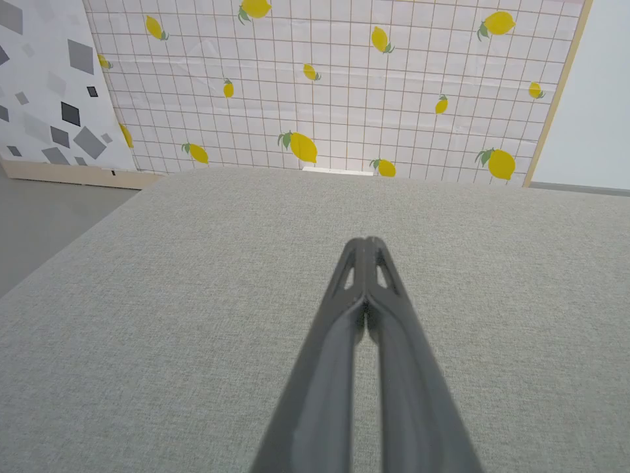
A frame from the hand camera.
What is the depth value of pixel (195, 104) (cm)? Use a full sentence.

Pixel (195, 104) has a depth from the camera of 95.2 cm.

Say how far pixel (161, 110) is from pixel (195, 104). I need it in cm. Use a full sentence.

Pixel (161, 110) and pixel (195, 104) are 11.3 cm apart.

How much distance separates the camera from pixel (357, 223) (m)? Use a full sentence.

In camera coordinates, pixel (357, 223) has a depth of 0.344 m.

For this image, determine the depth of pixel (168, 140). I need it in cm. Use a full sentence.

In camera coordinates, pixel (168, 140) has a depth of 104.1 cm.

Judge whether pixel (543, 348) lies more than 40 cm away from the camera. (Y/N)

N

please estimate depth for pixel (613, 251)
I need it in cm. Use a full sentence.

The camera is separated from pixel (613, 251) by 28.6 cm.

